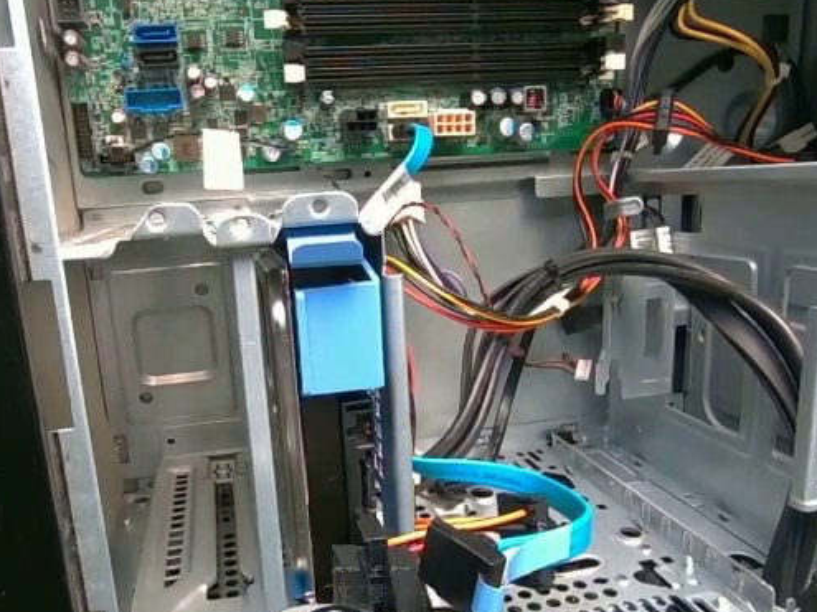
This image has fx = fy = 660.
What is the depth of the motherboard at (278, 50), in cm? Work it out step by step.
Real size ≈ 23.6 cm
Edge pixels: (60, 50), (618, 50)
Apparent size = 618 − 60 = 558 px
Depth = focal length × real size ÷ apparent size = 660 × 23.6 ÷ 558 = 27.9 cm
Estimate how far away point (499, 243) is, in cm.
32.7
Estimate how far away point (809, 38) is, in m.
0.325
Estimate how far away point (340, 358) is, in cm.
15.8
